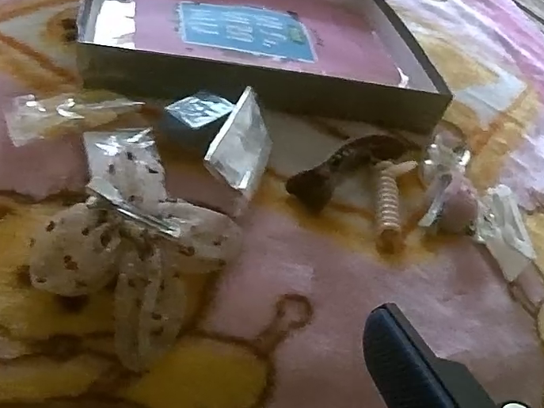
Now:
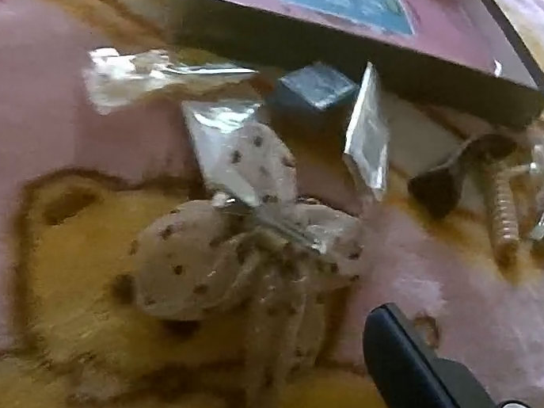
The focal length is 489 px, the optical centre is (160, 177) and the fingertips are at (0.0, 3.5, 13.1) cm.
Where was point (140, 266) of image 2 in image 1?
[35, 256]
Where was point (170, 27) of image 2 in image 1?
[80, 73]
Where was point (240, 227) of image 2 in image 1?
[105, 218]
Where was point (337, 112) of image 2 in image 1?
[211, 130]
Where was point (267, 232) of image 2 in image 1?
[126, 222]
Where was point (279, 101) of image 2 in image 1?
[165, 126]
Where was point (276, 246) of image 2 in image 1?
[134, 233]
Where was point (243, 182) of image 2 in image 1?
[111, 186]
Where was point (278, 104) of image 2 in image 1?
[163, 128]
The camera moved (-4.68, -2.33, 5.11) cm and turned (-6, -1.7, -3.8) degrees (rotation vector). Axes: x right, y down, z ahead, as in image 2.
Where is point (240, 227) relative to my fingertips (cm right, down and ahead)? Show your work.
In image 1: (105, 218)
Lens distortion: small
Without the rotation = (105, 218) rotated by (6, 1.7, 3.8) degrees = (119, 163)
Shift in x = 119 - 240 = -121 px
Pixels from centre = 119 - 160 = -41 px
Depth = (focal length * move right - pixels from centre * move ahead) / shift = (489 * (-4.68) - (-41) * 5.11) / (-121) = (-2288.52 - (-209.51)) / (-121) = -2079.01 / (-121) = 17.2 cm
Right of the camera = (x - centre x) * depth / focal length = (240 - 160) * 17.2 / 489 = 2.8 cm
Down from the camera = (y - centre y) * depth / focal length = (227 - 177) * 17.2 / 489 = 1.8 cm
From the fingertips = (right, down, depth) - fingertips = (2.8, 1.8, 17.2) - (0.0, 3.5, 13.1) = (2.8, -1.7, 4.1) cm
If I closed now, would that point be between the fingertips? no
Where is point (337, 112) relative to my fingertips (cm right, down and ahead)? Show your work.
In image 1: (211, 130)
Lens distortion: too large to triangulate
Depth by eye ~ 25.0 cm
Right of the camera ~ 9.6 cm
Down from the camera ~ -3.5 cm
From the fingertips = (right, down, depth) - fingertips = (9.6, -3.5, 25.0) - (0.0, 3.5, 13.1) = (9.6, -7.0, 11.9) cm
If I closed now, would that point be between the fingertips? no
